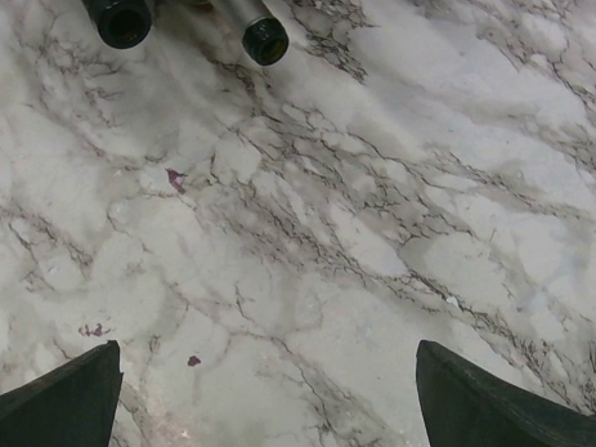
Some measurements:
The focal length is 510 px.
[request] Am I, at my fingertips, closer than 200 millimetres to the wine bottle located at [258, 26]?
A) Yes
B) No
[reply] B
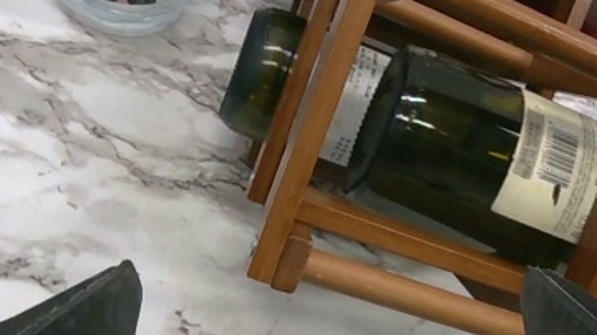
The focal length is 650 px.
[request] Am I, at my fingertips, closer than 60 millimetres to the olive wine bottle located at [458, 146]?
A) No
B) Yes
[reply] A
